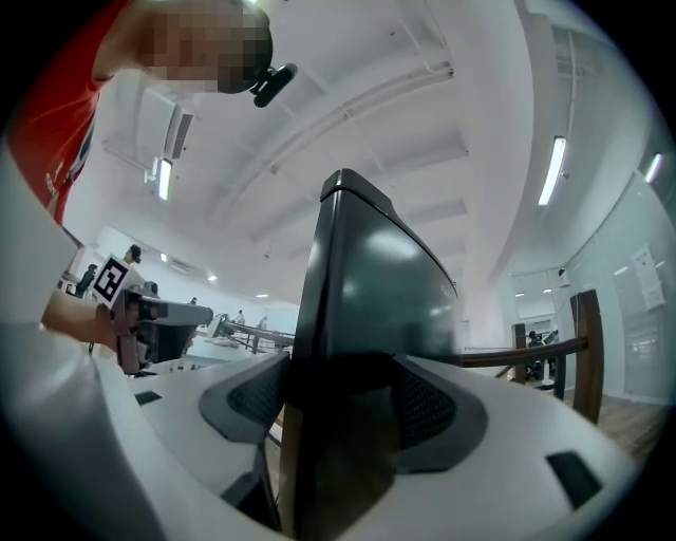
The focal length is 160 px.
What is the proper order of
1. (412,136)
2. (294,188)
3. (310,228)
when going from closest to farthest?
(412,136)
(294,188)
(310,228)

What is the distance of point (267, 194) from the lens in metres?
2.994

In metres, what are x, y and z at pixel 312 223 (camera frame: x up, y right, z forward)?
(1.308, -0.655, 3.941)

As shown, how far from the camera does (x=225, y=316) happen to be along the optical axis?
237.3cm

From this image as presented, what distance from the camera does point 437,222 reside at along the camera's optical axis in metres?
3.253

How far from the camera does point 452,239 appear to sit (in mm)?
3679

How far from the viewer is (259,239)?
14.654 ft

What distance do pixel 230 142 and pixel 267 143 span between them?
2.072 feet

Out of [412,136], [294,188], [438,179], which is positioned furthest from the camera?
[294,188]

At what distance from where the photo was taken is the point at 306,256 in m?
5.399

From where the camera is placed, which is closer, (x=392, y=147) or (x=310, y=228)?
(x=392, y=147)

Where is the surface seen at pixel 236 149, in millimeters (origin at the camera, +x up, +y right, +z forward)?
(2052, -1665, 1952)

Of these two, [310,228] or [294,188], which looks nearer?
[294,188]

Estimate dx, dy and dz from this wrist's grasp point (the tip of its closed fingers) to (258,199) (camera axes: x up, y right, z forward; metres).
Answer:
(1.701, -1.727, 2.978)

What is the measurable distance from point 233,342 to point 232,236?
155.36 inches

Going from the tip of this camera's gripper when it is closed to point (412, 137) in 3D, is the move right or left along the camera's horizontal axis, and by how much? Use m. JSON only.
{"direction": "right", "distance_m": 1.095}

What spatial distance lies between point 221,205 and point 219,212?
29.8 centimetres

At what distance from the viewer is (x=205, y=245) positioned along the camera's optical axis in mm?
4053

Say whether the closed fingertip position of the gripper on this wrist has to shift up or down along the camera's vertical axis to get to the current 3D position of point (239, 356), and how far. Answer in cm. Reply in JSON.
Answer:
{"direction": "down", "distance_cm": 78.1}

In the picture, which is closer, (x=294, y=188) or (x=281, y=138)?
(x=281, y=138)

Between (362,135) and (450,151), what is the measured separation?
4.493 ft

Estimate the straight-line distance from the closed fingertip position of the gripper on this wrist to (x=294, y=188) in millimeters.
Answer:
3381

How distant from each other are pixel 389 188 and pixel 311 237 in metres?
2.589

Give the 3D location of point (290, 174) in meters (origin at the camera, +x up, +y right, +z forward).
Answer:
(1.815, -0.850, 2.566)

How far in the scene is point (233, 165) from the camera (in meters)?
2.224

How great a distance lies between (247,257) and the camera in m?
5.078

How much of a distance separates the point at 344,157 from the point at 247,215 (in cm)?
273.6
